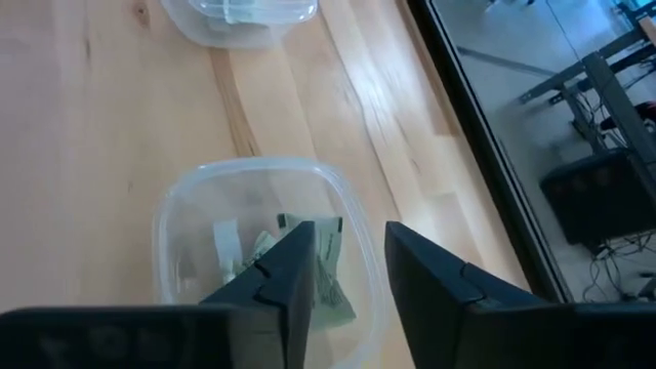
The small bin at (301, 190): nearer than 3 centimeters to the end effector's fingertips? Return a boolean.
false
